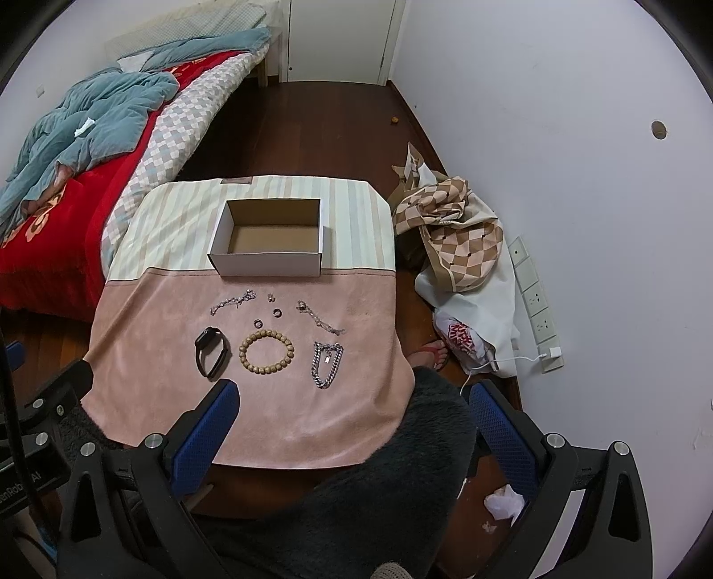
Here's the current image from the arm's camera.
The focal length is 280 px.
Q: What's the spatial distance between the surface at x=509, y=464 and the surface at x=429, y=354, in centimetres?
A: 76.0
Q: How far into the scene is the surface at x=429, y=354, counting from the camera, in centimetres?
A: 80.3
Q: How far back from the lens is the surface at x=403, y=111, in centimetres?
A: 163.5
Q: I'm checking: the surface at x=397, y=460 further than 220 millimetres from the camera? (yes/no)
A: yes
